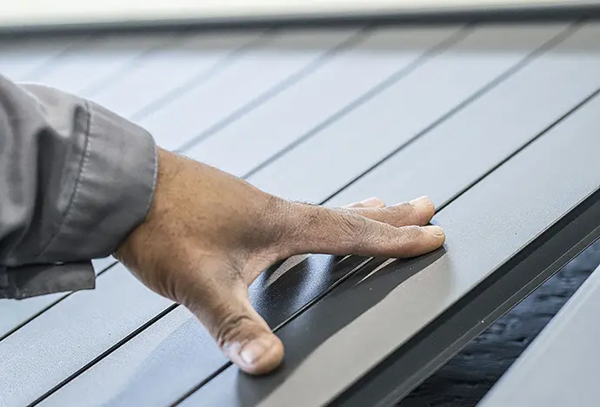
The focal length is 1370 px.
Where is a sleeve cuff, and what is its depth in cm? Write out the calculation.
Pixel: (106, 188)
Edges: (80, 259), (130, 122)
Apparent size = sqrt((130 - 80)^2 + (259 - 122)^2) = 146 px
True size ≈ 8.2 cm
Depth = focal length * true size / apparent size = 1370 * 8.2 / 146 = 76.9 cm
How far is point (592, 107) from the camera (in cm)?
101.7
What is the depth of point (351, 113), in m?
1.115
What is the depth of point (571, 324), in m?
0.748
